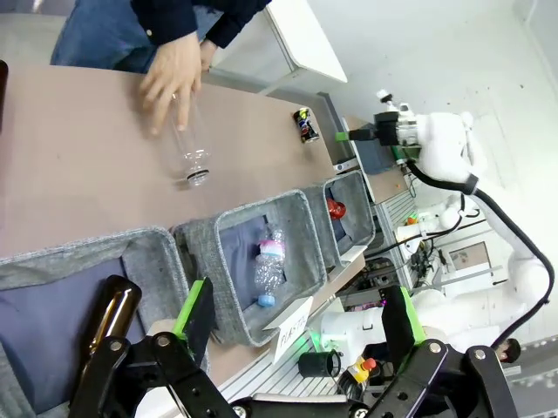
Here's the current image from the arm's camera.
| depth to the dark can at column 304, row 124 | 1086 mm |
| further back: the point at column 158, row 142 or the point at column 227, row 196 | the point at column 227, row 196 |
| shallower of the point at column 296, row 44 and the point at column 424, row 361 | the point at column 424, row 361 |
